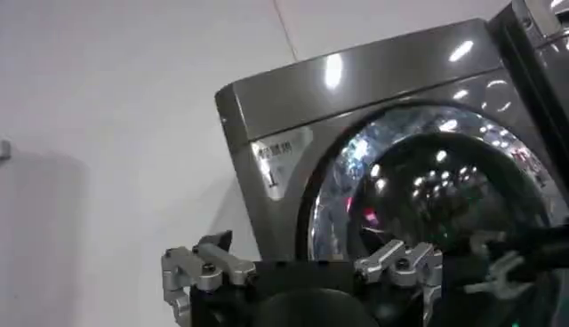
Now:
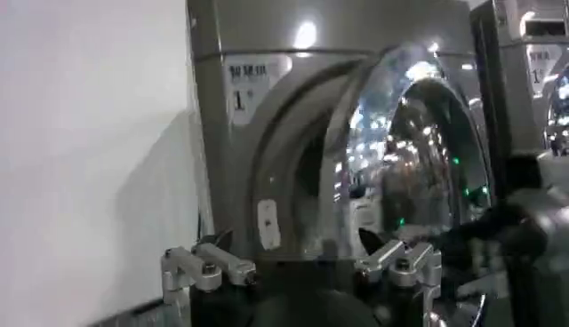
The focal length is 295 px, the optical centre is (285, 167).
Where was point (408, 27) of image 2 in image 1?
[419, 65]
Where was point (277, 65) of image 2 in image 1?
[301, 138]
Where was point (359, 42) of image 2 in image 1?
[372, 94]
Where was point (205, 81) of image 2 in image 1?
[242, 167]
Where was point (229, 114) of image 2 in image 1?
[266, 192]
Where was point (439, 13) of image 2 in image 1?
[449, 41]
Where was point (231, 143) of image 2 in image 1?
[273, 217]
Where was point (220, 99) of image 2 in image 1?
[257, 180]
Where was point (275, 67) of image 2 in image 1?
[299, 141]
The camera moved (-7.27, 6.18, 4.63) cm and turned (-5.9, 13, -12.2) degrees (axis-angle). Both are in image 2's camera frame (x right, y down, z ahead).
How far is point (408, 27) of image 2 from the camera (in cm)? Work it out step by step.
In image 1: (419, 65)
Lens distortion: small
With the camera's turn undone = (419, 65) rotated by (5.9, -13, 12.2) degrees = (368, 62)
Disparity in x = 368 - 408 = -40 px
Pixels from centre = 368 - 285 = 83 px
Depth = (focal length * move right - pixels from centre * move ahead) / disparity = (295 * (-7.27) - 83 * 4.63) / (-40) = (-2144.65 - 384.29) / (-40) = -2528.94 / (-40) = 63.2 cm
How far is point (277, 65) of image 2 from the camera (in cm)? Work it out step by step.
In image 1: (301, 138)
Lens distortion: small
With the camera's turn undone = (301, 138) rotated by (5.9, -13, 12.2) degrees = (243, 103)
Disparity in y = 103 - 65 = 38 px
Pixels from centre = 103 - 167 = -64 px
Depth = (focal length * move down - pixels from centre * move ahead) / disparity = (295 * 6.18 - (-64) * 4.63) / 38 = (1823.1 - (-296.32)) / 38 = 2119.42 / 38 = 55.8 cm
